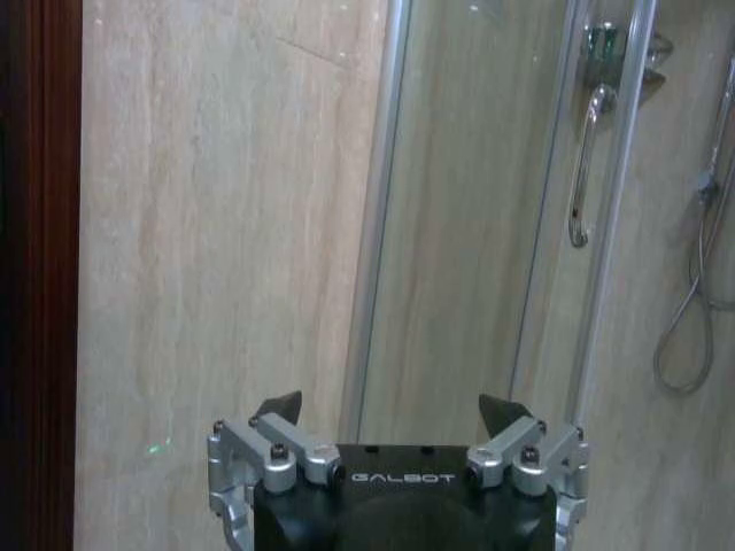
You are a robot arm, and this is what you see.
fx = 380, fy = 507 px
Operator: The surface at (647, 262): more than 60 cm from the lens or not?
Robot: Yep
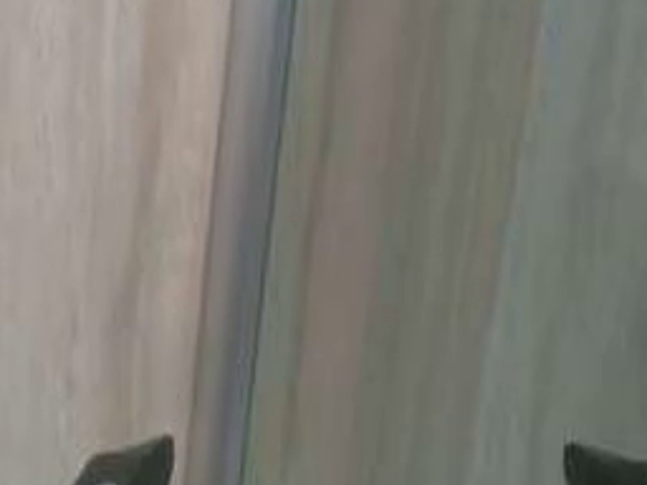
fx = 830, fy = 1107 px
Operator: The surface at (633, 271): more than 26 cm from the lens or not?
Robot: Yep
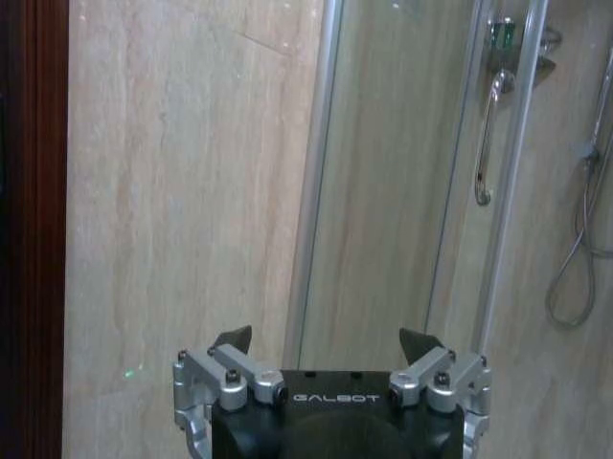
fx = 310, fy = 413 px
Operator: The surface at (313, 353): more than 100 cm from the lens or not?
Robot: Nope
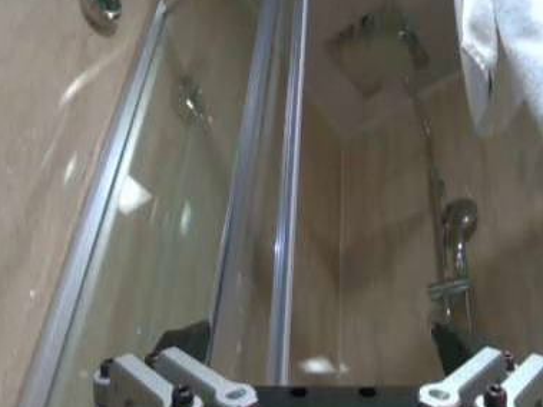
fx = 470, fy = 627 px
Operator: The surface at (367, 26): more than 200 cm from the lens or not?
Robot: Nope
